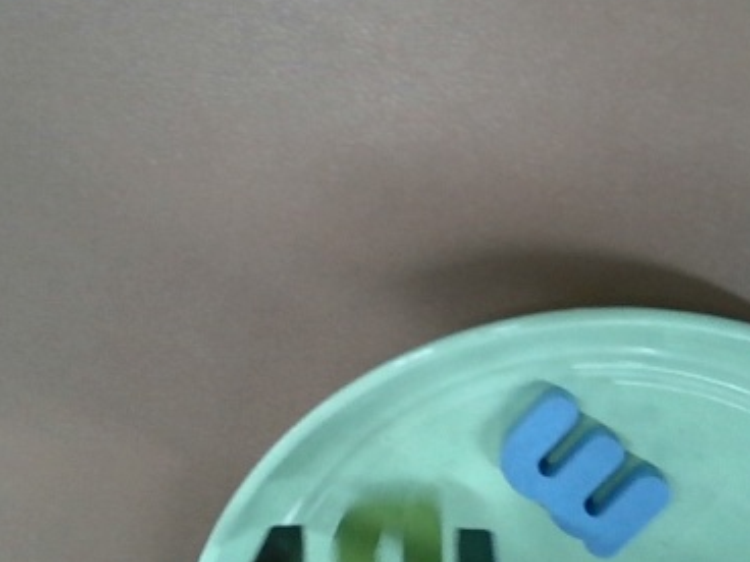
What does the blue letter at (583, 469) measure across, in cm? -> approximately 2.3 centimetres
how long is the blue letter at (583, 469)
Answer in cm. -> approximately 3.7 centimetres
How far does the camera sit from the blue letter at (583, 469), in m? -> approximately 0.178 metres
